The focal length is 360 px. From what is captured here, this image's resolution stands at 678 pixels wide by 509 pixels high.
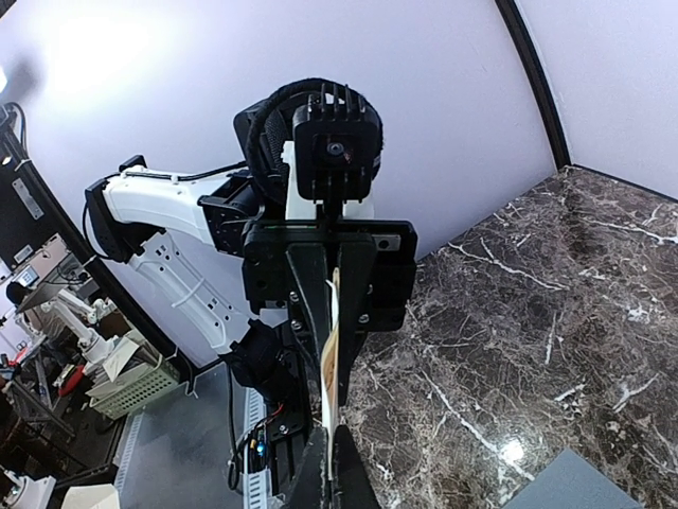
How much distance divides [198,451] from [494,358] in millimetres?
521

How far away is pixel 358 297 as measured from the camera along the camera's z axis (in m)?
0.170

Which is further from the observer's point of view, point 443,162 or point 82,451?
point 82,451

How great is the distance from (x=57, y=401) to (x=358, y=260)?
385.5 cm

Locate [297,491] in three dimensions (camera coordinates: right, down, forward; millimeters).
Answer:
(-6, 48, 63)

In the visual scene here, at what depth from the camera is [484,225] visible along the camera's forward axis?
685 millimetres

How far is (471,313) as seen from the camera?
521 mm

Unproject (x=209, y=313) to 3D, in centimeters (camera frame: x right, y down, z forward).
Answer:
(-16.7, 8.1, 48.5)

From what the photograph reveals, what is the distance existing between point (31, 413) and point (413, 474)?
3.544m

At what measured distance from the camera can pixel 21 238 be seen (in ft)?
2.081

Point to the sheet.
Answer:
[331, 366]

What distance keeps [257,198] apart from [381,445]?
339mm

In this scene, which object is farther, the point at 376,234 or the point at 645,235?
the point at 645,235

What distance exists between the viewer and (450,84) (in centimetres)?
64.0

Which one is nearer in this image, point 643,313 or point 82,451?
point 643,313

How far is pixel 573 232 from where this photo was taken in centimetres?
52.2

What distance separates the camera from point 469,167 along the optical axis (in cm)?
71.0

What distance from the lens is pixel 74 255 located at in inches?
24.67
